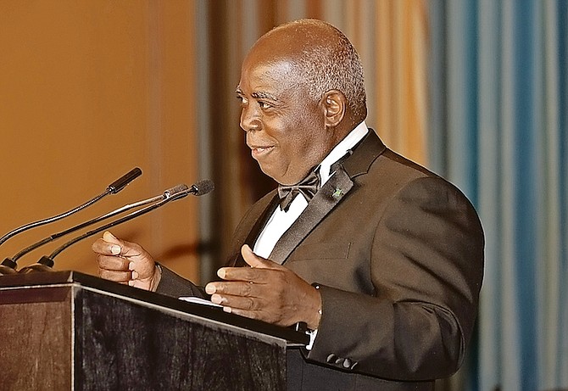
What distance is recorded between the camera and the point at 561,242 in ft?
23.3

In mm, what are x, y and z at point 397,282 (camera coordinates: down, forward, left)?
(174, 4387, -226)

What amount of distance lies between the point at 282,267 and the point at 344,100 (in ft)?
4.34

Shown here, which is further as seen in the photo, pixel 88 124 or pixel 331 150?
pixel 88 124

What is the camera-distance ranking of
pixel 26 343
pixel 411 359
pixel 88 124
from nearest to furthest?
pixel 26 343 → pixel 411 359 → pixel 88 124

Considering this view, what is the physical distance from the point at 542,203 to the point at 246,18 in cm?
240

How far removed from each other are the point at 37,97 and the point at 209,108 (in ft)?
3.00

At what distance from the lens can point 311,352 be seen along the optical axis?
402 centimetres

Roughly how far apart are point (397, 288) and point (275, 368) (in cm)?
52

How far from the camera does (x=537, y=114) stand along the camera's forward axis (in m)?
7.34

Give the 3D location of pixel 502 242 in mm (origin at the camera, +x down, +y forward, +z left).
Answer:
(155, 7297, -725)

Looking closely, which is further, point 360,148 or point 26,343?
point 360,148

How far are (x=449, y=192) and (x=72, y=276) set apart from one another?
62.8 inches

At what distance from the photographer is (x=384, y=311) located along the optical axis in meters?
4.12

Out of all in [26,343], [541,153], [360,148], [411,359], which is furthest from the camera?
[541,153]

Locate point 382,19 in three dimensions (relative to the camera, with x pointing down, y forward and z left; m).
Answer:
(-0.67, 8.30, -0.37)

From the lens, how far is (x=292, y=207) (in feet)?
16.9

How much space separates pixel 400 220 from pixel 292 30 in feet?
2.29

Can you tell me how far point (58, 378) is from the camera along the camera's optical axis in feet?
10.5

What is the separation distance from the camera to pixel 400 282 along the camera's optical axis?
4375 mm

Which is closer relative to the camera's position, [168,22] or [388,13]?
[388,13]

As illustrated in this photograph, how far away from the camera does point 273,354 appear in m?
3.92

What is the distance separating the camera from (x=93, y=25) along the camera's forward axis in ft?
32.9
